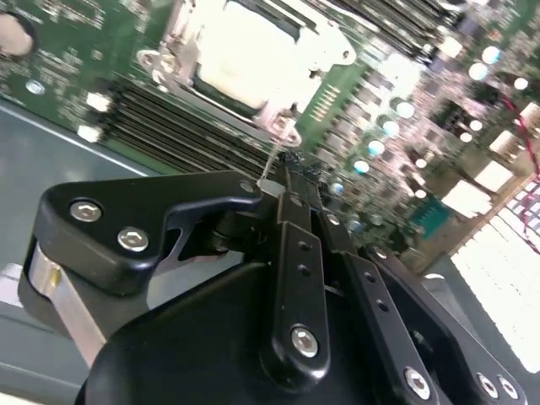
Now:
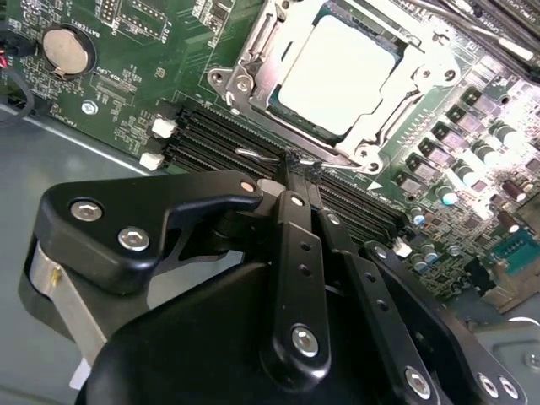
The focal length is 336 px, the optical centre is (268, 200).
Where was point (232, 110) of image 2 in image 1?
[162, 89]
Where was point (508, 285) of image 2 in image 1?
[423, 249]
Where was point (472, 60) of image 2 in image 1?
[362, 41]
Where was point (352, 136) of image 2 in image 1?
[268, 110]
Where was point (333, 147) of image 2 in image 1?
[254, 121]
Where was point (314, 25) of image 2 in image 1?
[223, 10]
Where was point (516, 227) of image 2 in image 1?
[423, 192]
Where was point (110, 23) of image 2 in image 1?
[50, 10]
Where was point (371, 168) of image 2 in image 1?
[290, 140]
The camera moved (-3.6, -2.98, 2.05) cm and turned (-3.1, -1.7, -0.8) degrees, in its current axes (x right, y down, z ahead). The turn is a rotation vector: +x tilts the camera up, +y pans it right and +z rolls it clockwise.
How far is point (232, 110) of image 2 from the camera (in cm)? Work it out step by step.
Same point in image 1: (162, 89)
Lens distortion: small
Without the rotation = (162, 89) rotated by (3.1, 1.7, 0.8) degrees = (173, 68)
Parallax in x = 173 − 232 = -59 px
Pixels from centre = 173 − 268 = -95 px
Depth = (focal length × move right − pixels from centre × move ahead) ÷ parallax = (336 × (-3.6) − (-95) × 2.05) ÷ (-59) = (-1209.6 − (-194.75)) ÷ (-59) = -1014.85 ÷ (-59) = 17.2 cm
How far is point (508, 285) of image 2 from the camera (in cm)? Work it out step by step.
Same point in image 1: (423, 249)
Lens distortion: small
Without the rotation = (423, 249) rotated by (3.1, 1.7, 0.8) degrees = (434, 233)
Parallax in x = 434 − 508 = -74 px
Pixels from centre = 434 − 268 = 166 px
Depth = (focal length × move right − pixels from centre × move ahead) ÷ parallax = (336 × (-3.6) − 166 × 2.05) ÷ (-74) = (-1209.6 − 340.3) ÷ (-74) = -1549.9 ÷ (-74) = 20.9 cm
